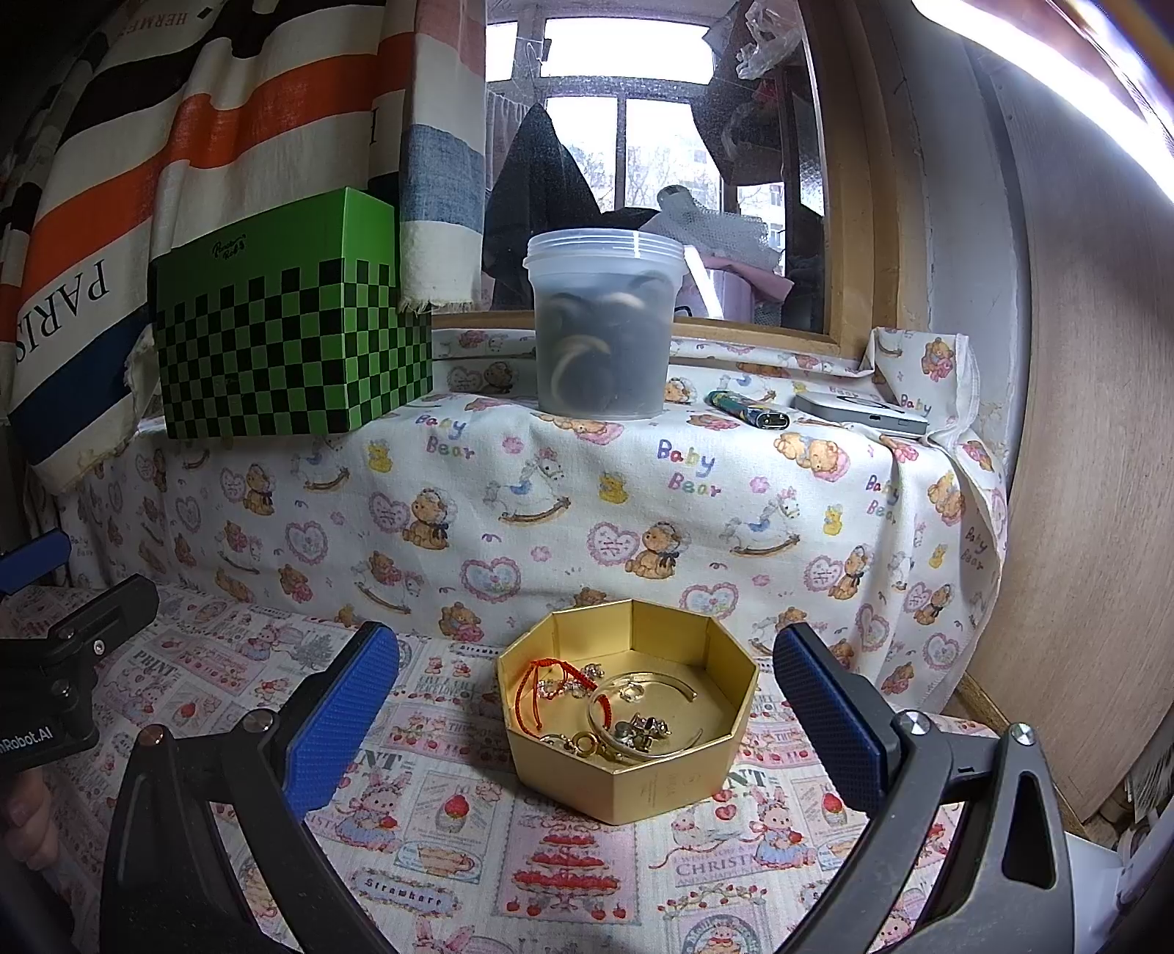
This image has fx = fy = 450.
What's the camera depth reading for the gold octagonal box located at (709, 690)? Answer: Looks like 225 millimeters.
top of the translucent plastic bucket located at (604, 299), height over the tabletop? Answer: Its top is 237 millimeters up.
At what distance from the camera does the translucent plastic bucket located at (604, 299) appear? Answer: The translucent plastic bucket located at (604, 299) sits about 218 millimeters away.
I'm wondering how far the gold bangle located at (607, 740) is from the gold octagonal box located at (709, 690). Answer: 71 millimeters or so.
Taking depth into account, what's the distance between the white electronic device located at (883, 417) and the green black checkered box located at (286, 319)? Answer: Looks like 362 millimeters.
